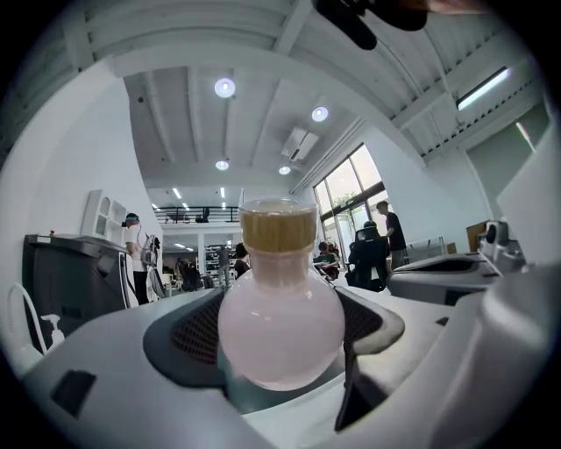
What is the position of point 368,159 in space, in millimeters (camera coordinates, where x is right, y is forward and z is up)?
(3207, 3947, 2365)

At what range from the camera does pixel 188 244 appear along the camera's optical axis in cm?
619.1

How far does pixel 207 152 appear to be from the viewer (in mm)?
5487

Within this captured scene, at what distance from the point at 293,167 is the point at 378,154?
389.0 cm

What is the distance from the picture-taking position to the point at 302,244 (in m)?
0.07

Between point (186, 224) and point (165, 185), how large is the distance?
242.3 cm

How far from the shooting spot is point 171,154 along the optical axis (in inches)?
186.10

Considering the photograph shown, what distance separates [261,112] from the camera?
4103 millimetres

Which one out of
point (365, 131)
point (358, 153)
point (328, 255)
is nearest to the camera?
point (328, 255)

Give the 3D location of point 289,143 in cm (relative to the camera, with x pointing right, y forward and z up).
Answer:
(42.3, 488.9, 332.5)

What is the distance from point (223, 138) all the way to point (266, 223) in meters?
6.77

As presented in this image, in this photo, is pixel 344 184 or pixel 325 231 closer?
pixel 344 184

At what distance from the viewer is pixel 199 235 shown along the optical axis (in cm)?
530.7

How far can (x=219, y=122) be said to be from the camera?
14.003ft

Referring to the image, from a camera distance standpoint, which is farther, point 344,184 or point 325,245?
point 344,184

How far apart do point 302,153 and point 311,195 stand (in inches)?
90.47

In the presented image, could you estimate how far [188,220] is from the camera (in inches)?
220.44
